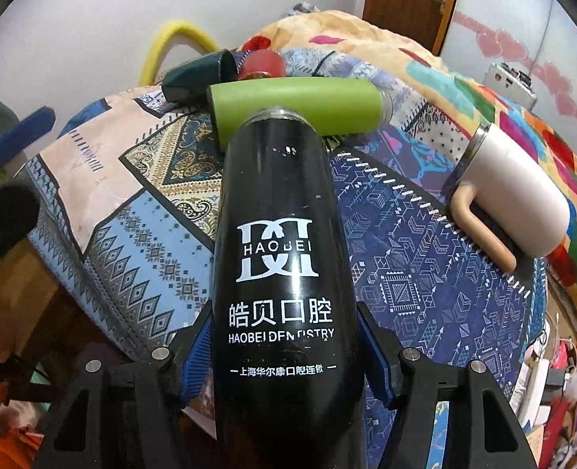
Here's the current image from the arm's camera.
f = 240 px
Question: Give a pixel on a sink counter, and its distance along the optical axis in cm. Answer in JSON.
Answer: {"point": null, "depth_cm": null}

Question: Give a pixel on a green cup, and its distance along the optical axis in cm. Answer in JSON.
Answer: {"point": [295, 102], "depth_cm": 18.6}

